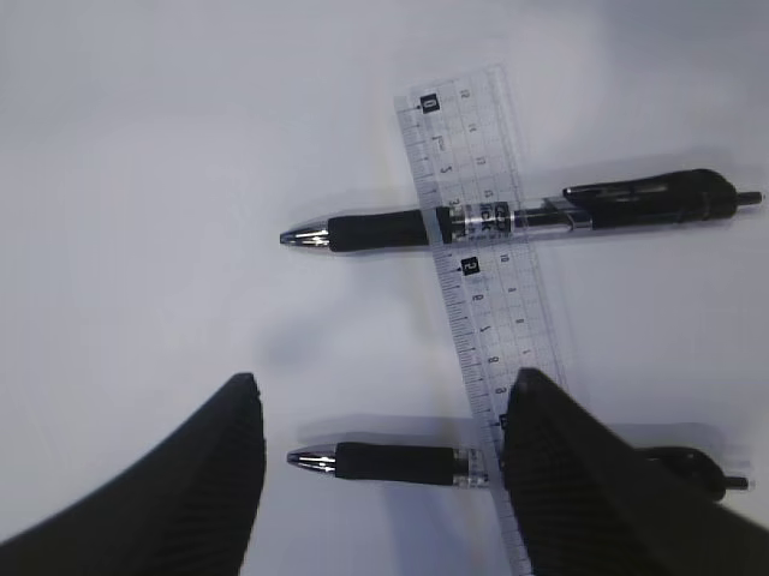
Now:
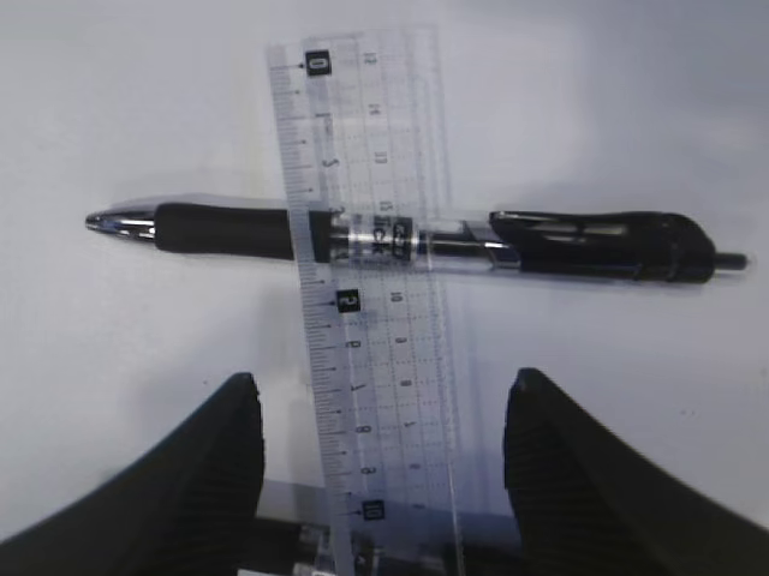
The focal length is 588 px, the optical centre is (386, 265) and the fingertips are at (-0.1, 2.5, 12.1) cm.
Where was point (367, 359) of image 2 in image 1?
[489, 307]
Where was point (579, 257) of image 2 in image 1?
[635, 211]
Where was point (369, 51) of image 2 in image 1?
[463, 88]
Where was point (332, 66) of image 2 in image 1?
[439, 104]
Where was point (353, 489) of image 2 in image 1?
[491, 406]
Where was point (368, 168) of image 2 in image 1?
[473, 169]
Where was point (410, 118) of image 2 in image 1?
[497, 130]
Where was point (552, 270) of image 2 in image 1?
[616, 224]
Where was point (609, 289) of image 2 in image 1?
[661, 236]
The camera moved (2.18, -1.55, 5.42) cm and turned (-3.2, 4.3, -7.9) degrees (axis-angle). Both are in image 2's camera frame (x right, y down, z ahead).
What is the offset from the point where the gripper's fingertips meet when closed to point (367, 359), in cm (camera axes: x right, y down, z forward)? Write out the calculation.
Match in image 1: (489, 307)
Lens distortion: small
With the camera's turn undone = (489, 307) rotated by (3.2, -4.3, 7.9) degrees = (440, 284)
Parallax in y = 284 − 359 = -75 px
Pixels from centre = 284 − 265 = 19 px
Depth = (focal length × move down − pixels from centre × move ahead) / parallax = (588 × (-1.55) − 19 × 5.42) / (-75) = (-911.4 − 102.98) / (-75) = -1014.38 / (-75) = 13.5 cm
Right of the camera = (x − centre x) × depth / focal length = (367 − 386) × 13.5 / 588 = -0.4 cm
Down from the camera = (y − centre y) × depth / focal length = (359 − 265) × 13.5 / 588 = 2.2 cm
From the fingertips = (right, down, depth) − fingertips = (-0.4, 2.2, 13.5) − (-0.1, 2.5, 12.1) = (-0.3, -0.3, 1.4) cm
Is that point where the fingertips would close? maybe
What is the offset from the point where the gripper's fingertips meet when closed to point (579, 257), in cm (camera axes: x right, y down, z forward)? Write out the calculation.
Match in image 1: (635, 211)
Lens distortion: small
With the camera's turn undone = (635, 211) rotated by (3.2, -4.3, 7.9) degrees = (593, 211)
Parallax in y = 211 − 257 = -46 px
Pixels from centre = 211 − 265 = -54 px
Depth = (focal length × move down − pixels from centre × move ahead) / parallax = (588 × (-1.55) − (-54) × 5.42) / (-46) = (-911.4 − (-292.68)) / (-46) = -618.72 / (-46) = 13.5 cm
Right of the camera = (x − centre x) × depth / focal length = (579 − 386) × 13.5 / 588 = 4.4 cm
Down from the camera = (y − centre y) × depth / focal length = (257 − 265) × 13.5 / 588 = -0.2 cm
From the fingertips = (right, down, depth) − fingertips = (4.4, -0.2, 13.5) − (-0.1, 2.5, 12.1) = (4.5, -2.7, 1.4) cm
Is that point where the fingertips would close? no
